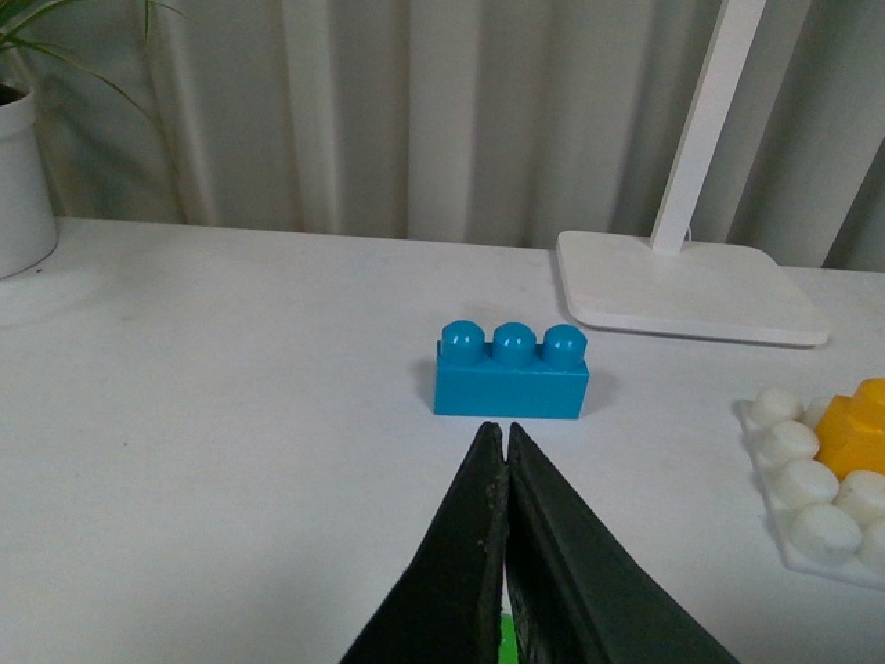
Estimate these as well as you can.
[request] What advance is still needed to bring the fingertips level with the three-stud blue brick at (512, 376)? Tell me briefly.
[reply] About 0.207 meters, forward only.
[request] From the jaws, how far left or right is the three-stud blue brick at (512, 376)? Tell me briefly.
[reply] Maybe 0.034 meters to the right.
